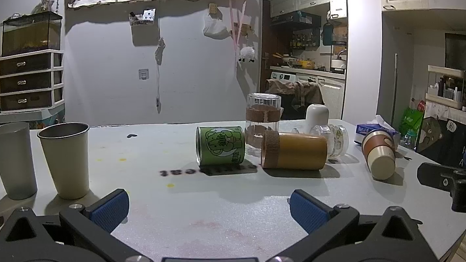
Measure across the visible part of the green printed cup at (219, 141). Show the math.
Real span ≈ 6.6 cm
Edge pixels: (219, 127), (220, 164)
Span in pixels = √((220 − 219)² + (164 − 127)²) = 37 px
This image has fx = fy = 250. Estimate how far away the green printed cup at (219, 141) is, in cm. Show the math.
Depth = focal length × real span / span in pixels = 250 × 6.6 / 37 = 44.6 cm
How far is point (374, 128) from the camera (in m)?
0.527
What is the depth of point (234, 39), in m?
1.261
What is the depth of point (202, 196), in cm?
35.2
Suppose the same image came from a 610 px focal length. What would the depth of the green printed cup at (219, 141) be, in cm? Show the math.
Depth = focal length × real span / span in pixels = 610 × 6.6 / 37 = 108.8 cm
